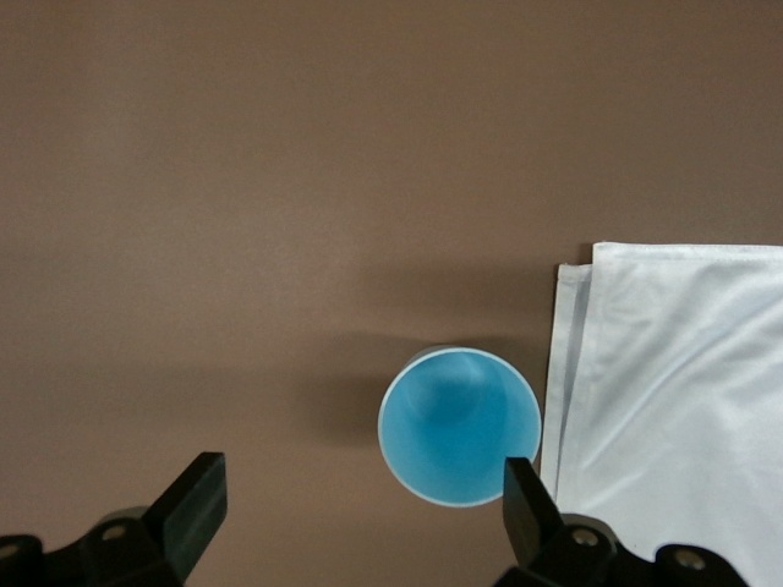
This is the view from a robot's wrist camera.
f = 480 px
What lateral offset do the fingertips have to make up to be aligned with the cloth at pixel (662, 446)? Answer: Something like 18.3 centimeters to the right.
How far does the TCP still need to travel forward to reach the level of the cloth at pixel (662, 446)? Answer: 13.8 centimeters in the pointing direction.
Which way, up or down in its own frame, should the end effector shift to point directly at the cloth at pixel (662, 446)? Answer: Go down.
